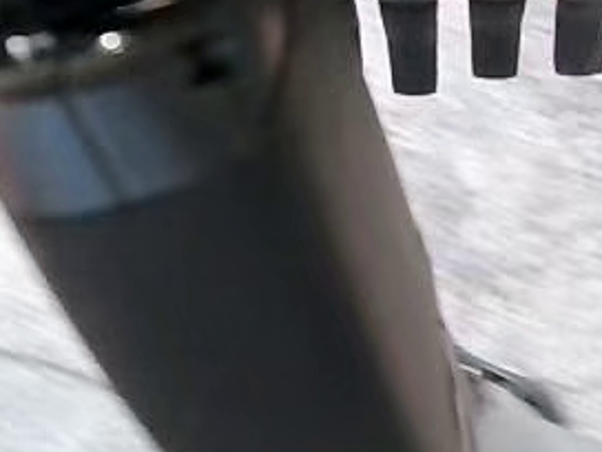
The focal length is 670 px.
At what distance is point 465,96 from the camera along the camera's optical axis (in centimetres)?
53.9

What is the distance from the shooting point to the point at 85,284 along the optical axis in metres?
0.07

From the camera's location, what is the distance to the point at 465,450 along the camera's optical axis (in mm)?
104

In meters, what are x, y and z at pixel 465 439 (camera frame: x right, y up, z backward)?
(0.025, -0.033, -0.105)

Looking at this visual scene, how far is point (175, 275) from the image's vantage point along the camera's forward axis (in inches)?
2.62

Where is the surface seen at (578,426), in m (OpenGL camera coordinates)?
(0.202, -0.146, -0.483)

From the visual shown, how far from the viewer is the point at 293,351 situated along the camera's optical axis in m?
0.07

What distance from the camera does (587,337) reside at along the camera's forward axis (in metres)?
0.49

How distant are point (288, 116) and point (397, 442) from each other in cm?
4.6

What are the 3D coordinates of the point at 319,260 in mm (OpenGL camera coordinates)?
(2, -3, -69)

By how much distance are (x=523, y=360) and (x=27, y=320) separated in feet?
1.20

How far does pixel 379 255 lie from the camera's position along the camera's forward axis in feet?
0.25

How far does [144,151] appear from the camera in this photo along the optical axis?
59 mm

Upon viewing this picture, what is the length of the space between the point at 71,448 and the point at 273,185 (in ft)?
1.70

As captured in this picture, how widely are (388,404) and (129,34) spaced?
0.167ft

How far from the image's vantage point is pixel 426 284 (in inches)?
3.55

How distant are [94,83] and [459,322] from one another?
479 mm
